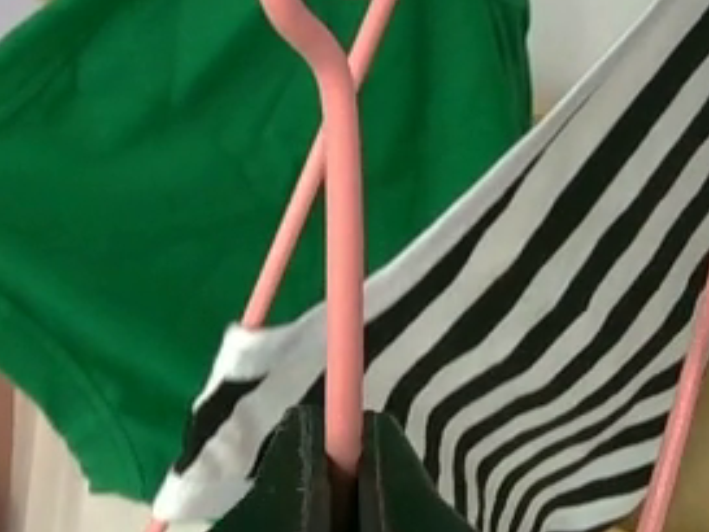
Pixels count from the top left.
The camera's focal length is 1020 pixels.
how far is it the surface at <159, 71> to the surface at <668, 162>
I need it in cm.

17.4 centimeters

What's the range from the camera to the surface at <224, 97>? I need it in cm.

37.6 centimeters

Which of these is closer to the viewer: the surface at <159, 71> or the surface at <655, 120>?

the surface at <655, 120>

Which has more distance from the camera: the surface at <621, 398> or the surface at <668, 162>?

the surface at <621, 398>

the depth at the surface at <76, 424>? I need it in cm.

41.7 centimeters

